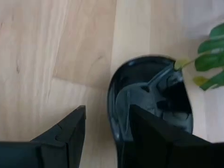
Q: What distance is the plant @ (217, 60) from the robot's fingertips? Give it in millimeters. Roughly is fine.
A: 118
